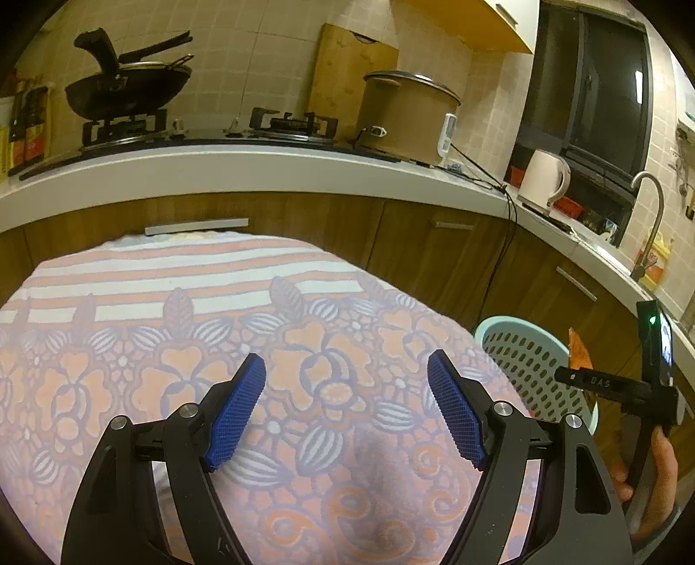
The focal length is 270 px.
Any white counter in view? Yes.
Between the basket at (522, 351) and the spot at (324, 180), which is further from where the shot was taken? Between the spot at (324, 180) and the basket at (522, 351), the one lying at greater depth is the basket at (522, 351).
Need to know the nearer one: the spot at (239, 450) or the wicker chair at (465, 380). I can't tell, because I don't see any wicker chair.
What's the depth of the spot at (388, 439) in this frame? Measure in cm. The depth of the spot at (388, 439) is 15.1 centimetres.
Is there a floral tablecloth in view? Yes.
